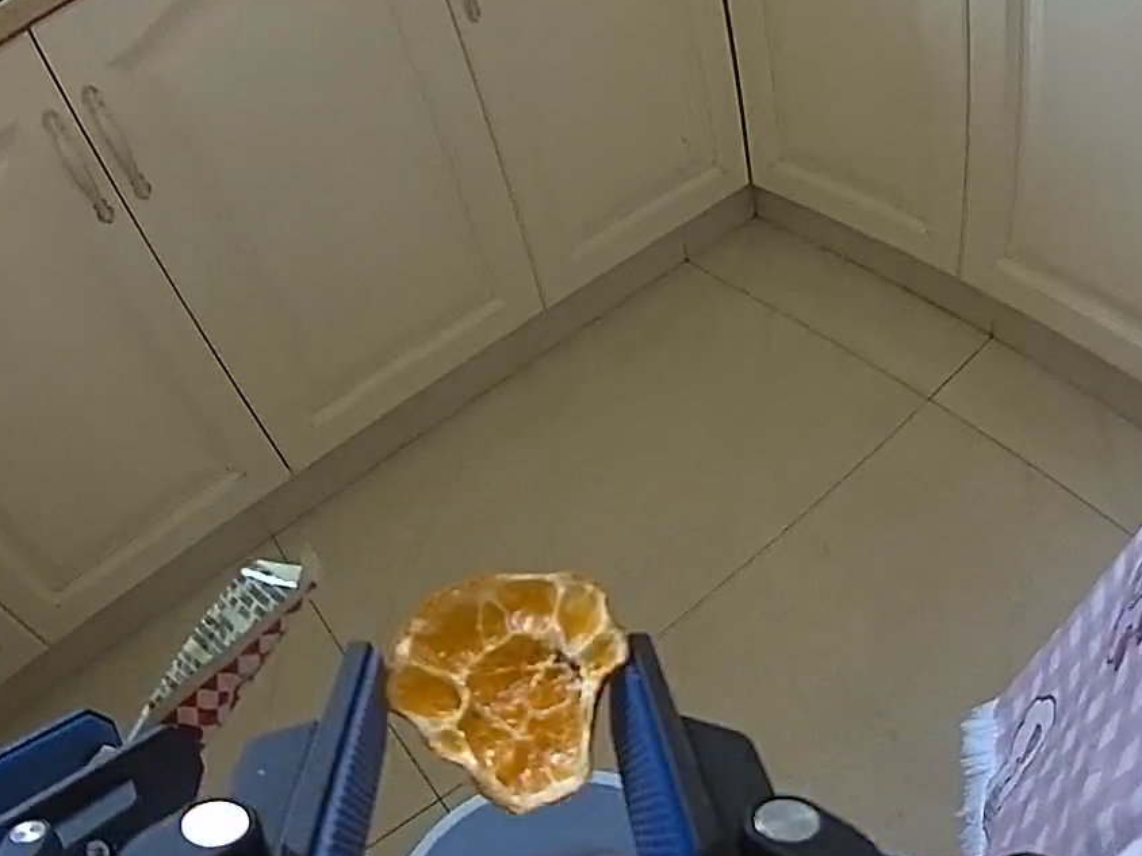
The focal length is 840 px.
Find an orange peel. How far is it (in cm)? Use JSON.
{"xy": [502, 664], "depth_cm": 12.0}
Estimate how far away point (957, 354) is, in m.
1.01
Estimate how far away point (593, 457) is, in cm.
107.4
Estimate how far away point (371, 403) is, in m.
1.10
